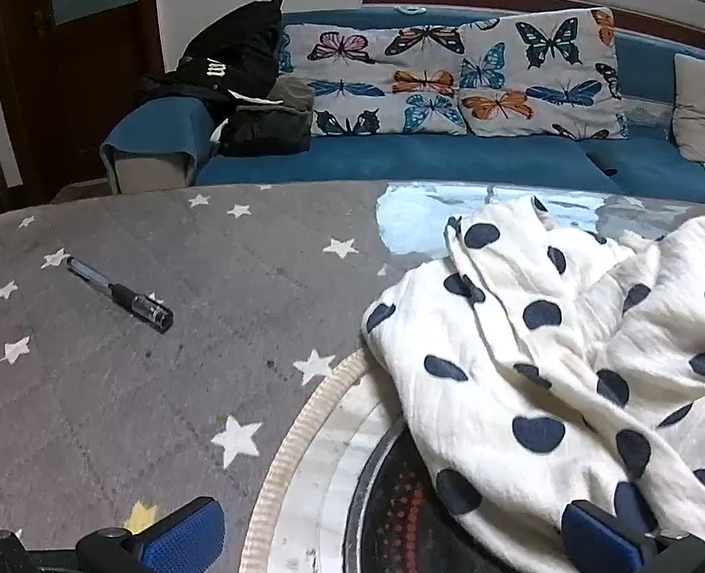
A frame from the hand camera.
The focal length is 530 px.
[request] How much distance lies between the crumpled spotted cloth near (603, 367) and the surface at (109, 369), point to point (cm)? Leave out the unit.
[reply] 26
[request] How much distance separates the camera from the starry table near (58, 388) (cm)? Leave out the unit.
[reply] 27
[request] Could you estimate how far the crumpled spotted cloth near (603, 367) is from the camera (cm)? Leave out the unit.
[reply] 22
